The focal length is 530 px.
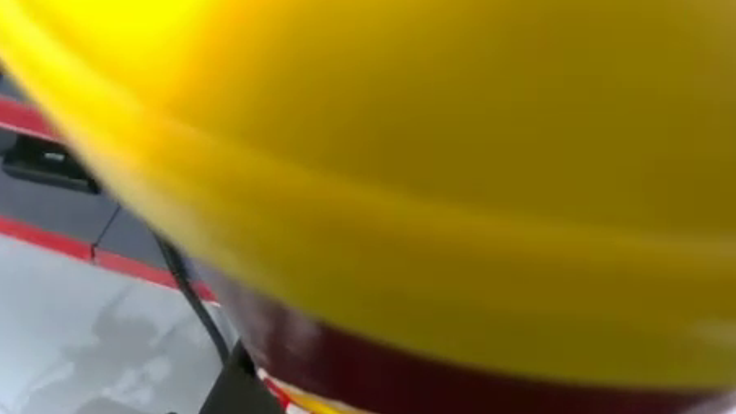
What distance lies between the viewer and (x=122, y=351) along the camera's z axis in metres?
1.07

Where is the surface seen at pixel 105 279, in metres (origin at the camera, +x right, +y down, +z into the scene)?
(-0.552, 0.154, 1.133)

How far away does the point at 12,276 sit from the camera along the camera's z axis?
1.15 metres

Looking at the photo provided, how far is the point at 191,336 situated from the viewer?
1.08m

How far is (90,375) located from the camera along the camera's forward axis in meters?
1.05

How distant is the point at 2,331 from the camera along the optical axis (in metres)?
1.10

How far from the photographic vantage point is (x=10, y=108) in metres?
0.74

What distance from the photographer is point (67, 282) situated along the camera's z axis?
113.4 centimetres

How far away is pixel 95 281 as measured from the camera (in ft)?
3.71

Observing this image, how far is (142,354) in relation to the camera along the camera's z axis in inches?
41.97
